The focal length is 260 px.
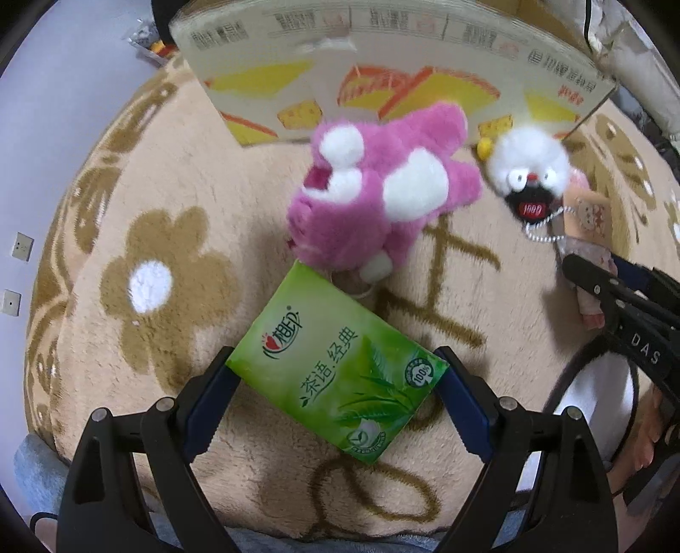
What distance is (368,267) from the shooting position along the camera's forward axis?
0.12 m

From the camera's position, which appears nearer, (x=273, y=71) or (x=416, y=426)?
(x=273, y=71)

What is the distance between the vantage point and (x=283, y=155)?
0.16 meters

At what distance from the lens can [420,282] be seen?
0.458ft

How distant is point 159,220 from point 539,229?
27.1 cm

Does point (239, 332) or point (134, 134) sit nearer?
point (239, 332)

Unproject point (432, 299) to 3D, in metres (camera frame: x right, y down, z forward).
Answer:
(0.053, 0.012, 0.137)

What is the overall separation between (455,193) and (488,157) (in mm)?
52

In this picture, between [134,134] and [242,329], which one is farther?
[134,134]

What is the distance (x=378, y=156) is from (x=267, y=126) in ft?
0.29

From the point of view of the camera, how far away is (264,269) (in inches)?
5.63

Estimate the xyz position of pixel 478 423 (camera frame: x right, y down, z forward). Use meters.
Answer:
(0.046, 0.047, 0.065)

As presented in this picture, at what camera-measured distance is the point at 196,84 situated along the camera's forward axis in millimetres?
188

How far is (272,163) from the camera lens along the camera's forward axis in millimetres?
160

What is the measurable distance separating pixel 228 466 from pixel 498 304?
0.617ft

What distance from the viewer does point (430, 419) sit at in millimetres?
121

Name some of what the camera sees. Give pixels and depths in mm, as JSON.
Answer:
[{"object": "green plastic-wrapped tissue pack", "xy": [336, 374], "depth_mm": 90}, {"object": "beige plush rug", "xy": [170, 179], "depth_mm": 163}]

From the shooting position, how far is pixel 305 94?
11.8 cm
